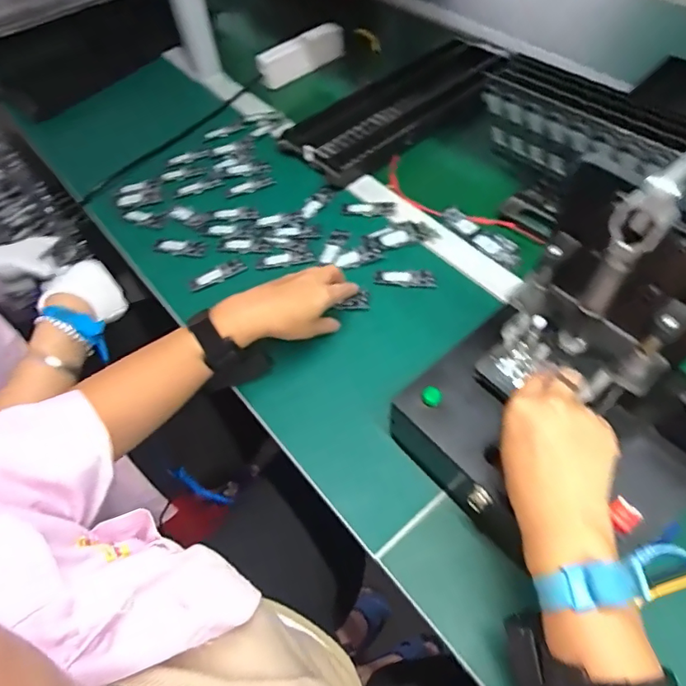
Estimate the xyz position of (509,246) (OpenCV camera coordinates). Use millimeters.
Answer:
(215, -125, 651)

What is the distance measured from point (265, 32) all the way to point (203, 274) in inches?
35.71

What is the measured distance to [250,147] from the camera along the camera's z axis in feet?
2.65

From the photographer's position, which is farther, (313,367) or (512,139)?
(512,139)

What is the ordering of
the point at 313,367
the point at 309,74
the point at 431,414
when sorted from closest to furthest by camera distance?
the point at 431,414 < the point at 313,367 < the point at 309,74

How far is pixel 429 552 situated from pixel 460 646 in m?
0.07

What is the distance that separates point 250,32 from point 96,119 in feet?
1.84

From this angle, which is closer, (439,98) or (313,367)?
(313,367)

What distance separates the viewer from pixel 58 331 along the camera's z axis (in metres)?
0.56

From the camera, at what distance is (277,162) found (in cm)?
77.6

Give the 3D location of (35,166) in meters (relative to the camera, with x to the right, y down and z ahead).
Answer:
(-0.749, -0.431, 1.224)

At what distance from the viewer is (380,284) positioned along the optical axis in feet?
2.02

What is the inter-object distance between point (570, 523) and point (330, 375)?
31.8 cm

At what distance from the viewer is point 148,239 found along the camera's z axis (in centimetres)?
69.3

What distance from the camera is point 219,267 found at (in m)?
0.65

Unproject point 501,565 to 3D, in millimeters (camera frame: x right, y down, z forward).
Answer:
(137, 192, 434)

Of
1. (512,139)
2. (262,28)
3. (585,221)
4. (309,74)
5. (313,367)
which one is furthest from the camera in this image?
(262,28)

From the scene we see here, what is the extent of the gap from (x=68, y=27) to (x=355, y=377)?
978 millimetres

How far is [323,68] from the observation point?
37.41 inches

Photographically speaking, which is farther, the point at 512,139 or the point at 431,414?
the point at 512,139

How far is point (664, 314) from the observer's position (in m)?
0.32

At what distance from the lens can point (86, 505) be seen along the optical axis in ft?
1.17

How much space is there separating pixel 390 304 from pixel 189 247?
287 mm
